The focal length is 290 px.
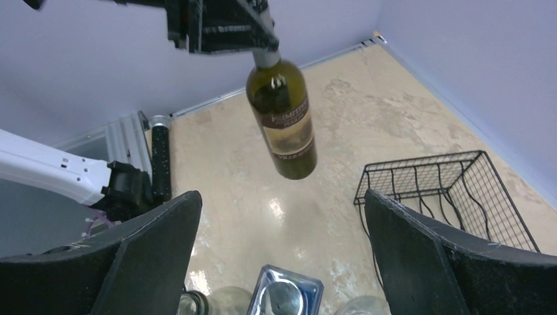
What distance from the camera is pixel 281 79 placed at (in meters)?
0.315

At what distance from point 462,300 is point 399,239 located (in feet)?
0.116

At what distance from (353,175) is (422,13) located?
0.451 metres

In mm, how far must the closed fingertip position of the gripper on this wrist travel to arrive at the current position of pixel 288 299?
106

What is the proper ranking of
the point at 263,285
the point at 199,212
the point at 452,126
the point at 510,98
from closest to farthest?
the point at 199,212, the point at 263,285, the point at 510,98, the point at 452,126

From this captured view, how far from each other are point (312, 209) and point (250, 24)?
0.402 metres

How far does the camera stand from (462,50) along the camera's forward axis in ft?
2.098

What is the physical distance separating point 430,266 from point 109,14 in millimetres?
683

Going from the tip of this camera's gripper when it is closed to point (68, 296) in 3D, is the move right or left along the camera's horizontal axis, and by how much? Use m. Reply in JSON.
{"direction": "left", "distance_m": 0.033}

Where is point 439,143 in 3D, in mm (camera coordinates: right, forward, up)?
(356, 648, 41)

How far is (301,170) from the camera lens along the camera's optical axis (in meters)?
0.450

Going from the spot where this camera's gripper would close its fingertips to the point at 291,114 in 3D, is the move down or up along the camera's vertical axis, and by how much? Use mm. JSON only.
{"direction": "up", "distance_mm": 82}

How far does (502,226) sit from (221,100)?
70.4cm

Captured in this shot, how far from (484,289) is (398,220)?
0.044 metres

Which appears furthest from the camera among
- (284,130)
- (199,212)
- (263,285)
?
(284,130)

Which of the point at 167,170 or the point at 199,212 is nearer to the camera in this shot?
the point at 199,212

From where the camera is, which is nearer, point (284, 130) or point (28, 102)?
point (284, 130)

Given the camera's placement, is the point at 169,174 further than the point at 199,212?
Yes

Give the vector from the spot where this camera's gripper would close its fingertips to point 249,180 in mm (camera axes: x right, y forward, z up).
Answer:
(-73, 481, -17)

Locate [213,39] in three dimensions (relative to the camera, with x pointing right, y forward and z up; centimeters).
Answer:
(-6.5, 26.0, 11.2)

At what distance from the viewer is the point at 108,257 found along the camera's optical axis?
0.068 m

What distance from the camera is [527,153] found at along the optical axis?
1.937 feet

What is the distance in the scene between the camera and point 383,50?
0.828 meters

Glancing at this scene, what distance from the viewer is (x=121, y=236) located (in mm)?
81

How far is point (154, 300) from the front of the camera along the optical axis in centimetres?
8.4

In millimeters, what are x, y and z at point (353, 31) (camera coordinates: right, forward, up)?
(210, 855, 391)

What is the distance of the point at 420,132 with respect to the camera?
26.28 inches
